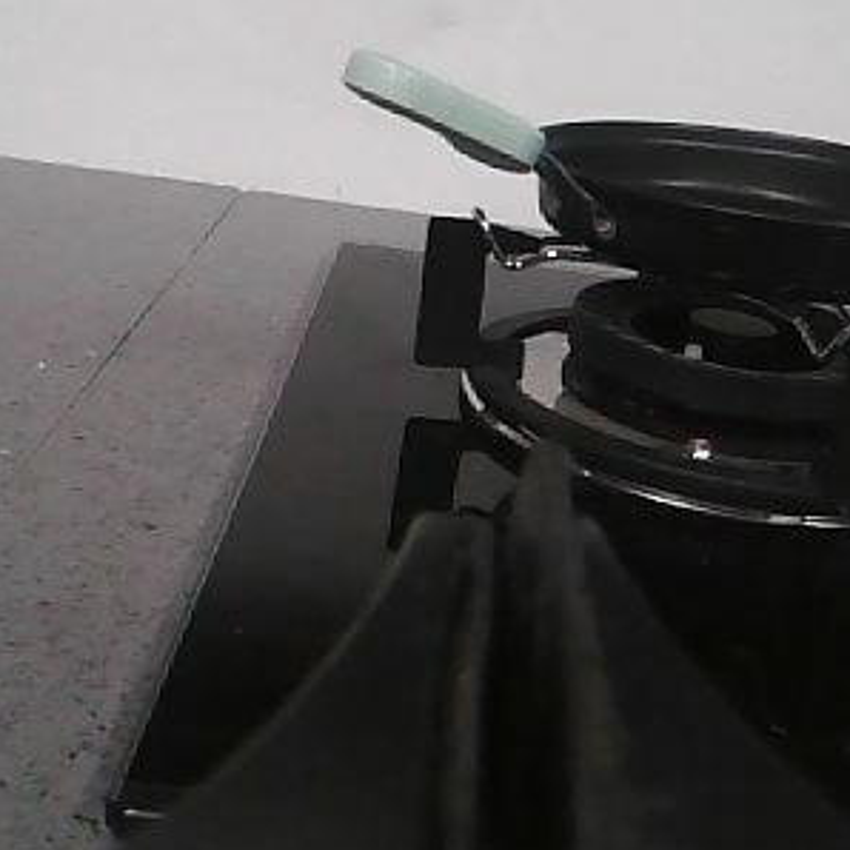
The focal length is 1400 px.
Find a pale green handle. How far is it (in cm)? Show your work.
Location: (489, 132)
Edge pixels: (348, 63), (537, 157)
Size in the image = √((537 − 348)² + (157 − 63)²) = 211 px
Real size ≈ 5.8 cm
Depth = focal length × real size ÷ size in the image = 1400 × 5.8 ÷ 211 = 38.5 cm
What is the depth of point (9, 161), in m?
0.723
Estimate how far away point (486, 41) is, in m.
0.710
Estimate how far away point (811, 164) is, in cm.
51.5
